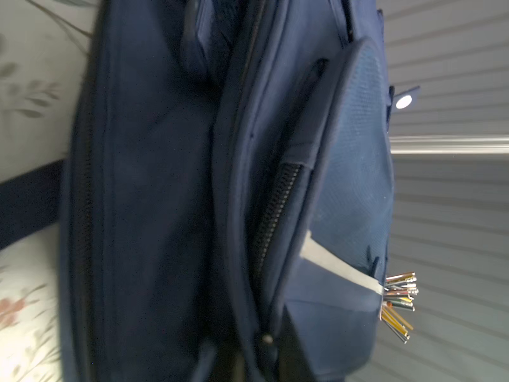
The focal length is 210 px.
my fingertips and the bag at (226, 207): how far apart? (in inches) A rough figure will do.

2 inches

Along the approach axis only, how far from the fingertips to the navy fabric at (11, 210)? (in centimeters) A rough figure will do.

2 centimeters

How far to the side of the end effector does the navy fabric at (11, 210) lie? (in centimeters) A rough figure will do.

Left 11 centimeters

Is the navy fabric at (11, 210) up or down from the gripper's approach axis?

Up

